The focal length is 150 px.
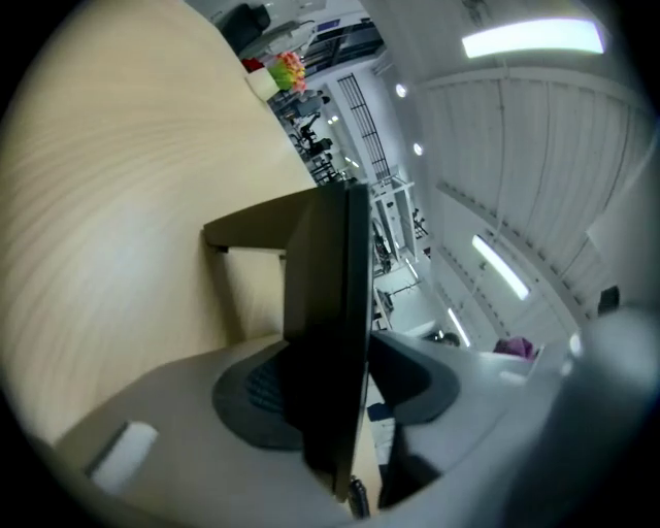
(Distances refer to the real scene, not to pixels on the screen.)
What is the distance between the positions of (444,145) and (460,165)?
0.421 m

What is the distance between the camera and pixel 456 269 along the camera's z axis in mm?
3056

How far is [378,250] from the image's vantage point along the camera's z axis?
2918mm

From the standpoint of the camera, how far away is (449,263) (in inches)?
127.03

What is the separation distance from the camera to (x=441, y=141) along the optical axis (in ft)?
6.087

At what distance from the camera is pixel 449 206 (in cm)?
256.4

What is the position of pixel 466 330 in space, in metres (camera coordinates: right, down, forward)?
(3.442, 1.819, 3.031)

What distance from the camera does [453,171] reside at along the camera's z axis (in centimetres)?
201.3

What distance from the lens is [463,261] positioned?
282.8 cm

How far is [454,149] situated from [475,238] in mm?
1405

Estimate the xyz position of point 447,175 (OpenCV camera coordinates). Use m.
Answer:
(2.070, -1.499, 2.222)

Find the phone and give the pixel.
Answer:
[330,269]

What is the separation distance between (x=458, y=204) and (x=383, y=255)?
1657mm

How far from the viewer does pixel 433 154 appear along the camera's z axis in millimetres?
2149
